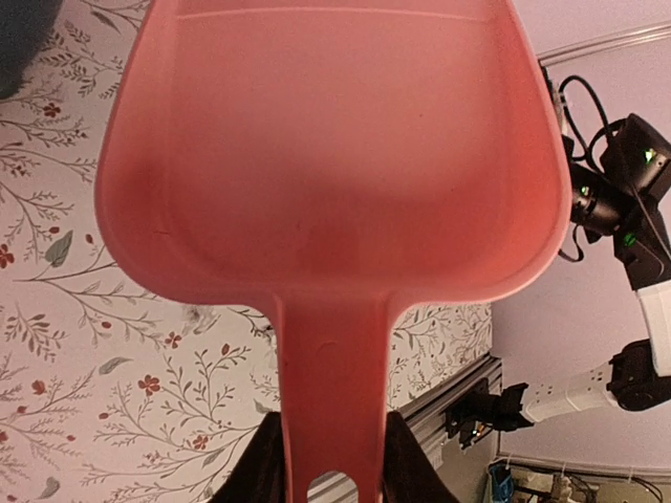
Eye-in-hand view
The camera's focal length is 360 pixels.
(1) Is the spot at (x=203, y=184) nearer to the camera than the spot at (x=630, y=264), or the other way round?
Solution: spot at (x=203, y=184)
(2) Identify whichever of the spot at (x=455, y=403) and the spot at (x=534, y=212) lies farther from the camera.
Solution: spot at (x=455, y=403)
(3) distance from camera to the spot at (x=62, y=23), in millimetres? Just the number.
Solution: 221
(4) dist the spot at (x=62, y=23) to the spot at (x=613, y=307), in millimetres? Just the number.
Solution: 1016
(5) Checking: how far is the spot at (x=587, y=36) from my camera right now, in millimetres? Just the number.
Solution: 582
